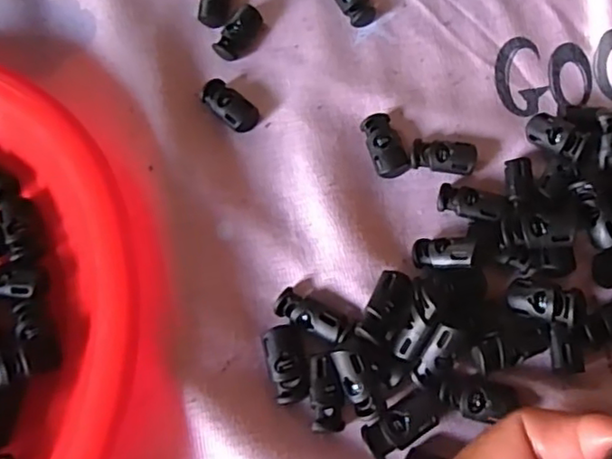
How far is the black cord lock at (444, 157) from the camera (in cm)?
25.6
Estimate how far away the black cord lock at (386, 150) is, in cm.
26.0
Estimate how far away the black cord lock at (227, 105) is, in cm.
27.2
